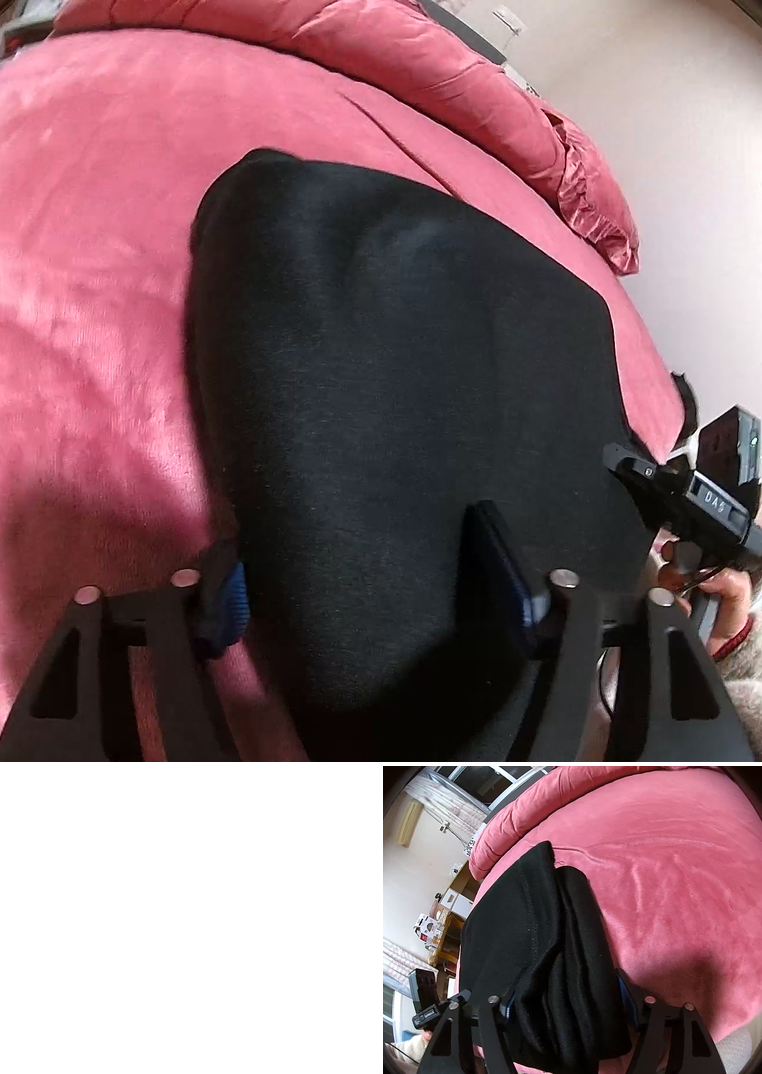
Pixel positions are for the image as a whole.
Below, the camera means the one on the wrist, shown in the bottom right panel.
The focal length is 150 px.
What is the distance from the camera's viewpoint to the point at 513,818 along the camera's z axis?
18.47 inches

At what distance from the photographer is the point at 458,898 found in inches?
52.20

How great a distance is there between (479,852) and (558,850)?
0.64 metres

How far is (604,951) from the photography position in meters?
0.11

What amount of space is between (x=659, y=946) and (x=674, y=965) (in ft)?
0.06

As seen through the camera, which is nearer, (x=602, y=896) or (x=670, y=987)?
(x=670, y=987)

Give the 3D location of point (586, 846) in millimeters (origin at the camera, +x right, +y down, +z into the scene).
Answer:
(22, -126, 191)

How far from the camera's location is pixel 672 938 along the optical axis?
90 millimetres

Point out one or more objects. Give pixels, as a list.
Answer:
- wooden shelf [444, 941]
- pants [530, 931]
- window [477, 780]

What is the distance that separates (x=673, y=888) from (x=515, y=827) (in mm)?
684

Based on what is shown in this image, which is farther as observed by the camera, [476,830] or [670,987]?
[476,830]

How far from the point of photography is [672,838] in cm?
11.3

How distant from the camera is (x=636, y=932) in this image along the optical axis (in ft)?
0.36

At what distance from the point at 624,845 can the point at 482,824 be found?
2020 mm

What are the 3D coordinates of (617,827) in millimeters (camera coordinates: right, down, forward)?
(70, -159, 173)

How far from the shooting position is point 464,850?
1.40 m

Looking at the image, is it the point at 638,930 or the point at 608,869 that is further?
the point at 608,869

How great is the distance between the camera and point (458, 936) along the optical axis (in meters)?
1.39
